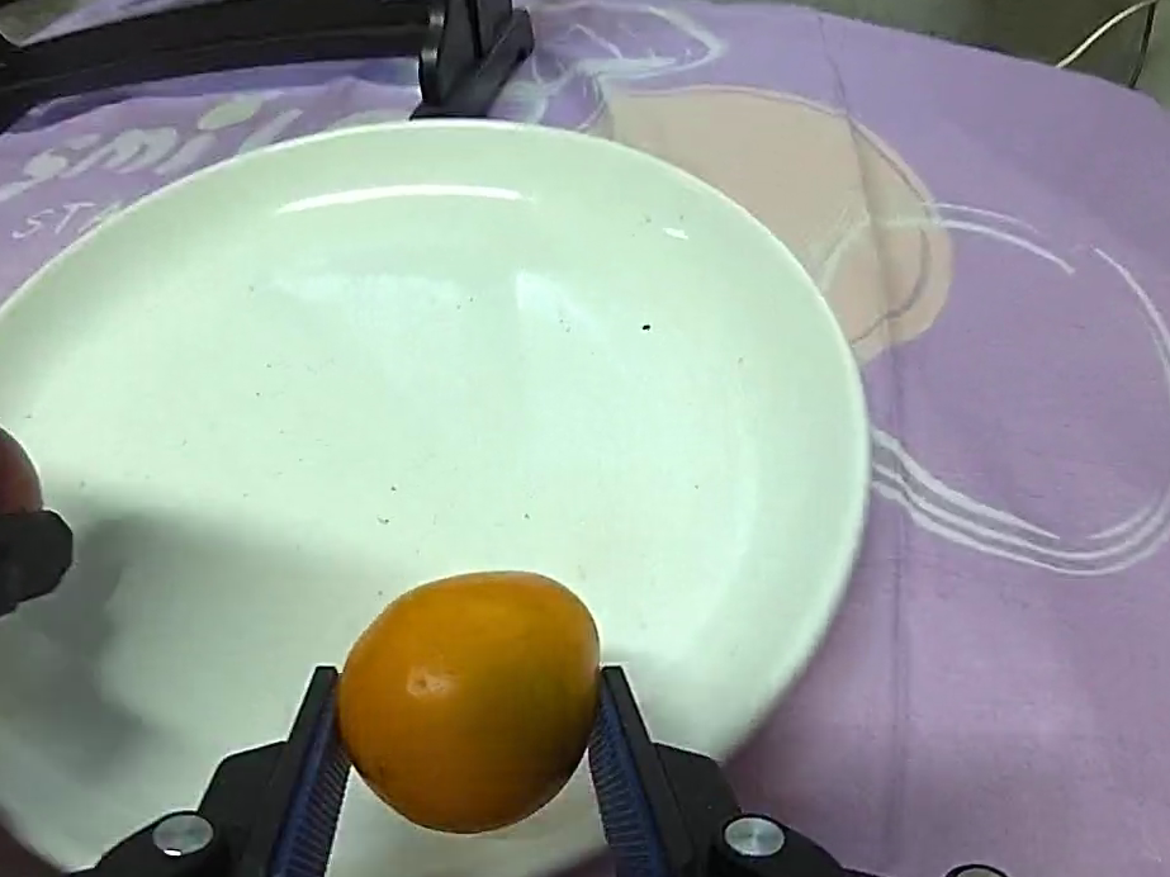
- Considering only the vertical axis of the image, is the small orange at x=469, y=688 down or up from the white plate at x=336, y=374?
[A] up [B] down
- B
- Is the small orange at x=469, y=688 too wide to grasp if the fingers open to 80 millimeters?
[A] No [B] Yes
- A
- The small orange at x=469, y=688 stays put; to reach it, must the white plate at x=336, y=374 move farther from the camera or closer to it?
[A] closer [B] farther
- A
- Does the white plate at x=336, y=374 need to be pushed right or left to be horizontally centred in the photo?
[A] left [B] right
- B
